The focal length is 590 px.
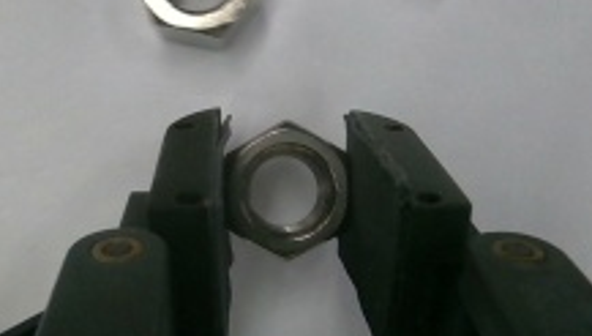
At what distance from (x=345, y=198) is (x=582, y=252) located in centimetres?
5.5

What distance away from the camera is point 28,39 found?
11.3 centimetres

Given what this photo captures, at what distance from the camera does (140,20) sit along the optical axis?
0.377 feet

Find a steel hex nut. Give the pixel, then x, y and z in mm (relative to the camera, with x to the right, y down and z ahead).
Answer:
(290, 187), at (-1, 4, 109)

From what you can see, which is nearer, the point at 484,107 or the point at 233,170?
the point at 233,170

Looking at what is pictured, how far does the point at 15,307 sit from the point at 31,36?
0.05 metres

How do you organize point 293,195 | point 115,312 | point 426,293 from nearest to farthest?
point 115,312, point 426,293, point 293,195

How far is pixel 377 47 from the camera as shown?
11.9cm

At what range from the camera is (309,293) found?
4.57 inches

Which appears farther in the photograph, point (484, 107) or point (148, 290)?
point (484, 107)

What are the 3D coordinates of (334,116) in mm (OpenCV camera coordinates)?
(7, -10, 118)

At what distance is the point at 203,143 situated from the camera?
9.6cm

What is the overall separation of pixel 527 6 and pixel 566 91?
18 millimetres

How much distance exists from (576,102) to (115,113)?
91 millimetres

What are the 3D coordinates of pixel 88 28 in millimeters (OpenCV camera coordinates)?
(-40, -27, 114)

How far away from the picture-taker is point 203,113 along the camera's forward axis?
114mm

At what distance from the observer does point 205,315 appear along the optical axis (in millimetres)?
83

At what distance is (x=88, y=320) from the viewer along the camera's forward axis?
0.207 ft
